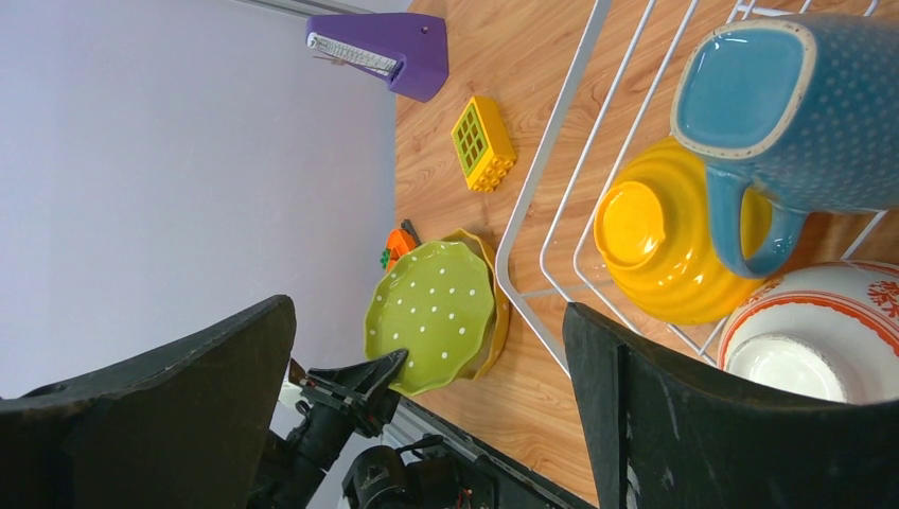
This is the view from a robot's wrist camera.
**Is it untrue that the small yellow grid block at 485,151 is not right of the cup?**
no

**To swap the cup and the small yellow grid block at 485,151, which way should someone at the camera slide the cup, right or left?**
left

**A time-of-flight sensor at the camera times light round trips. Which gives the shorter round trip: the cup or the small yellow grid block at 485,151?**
the cup

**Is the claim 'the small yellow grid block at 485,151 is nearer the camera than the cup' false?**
yes

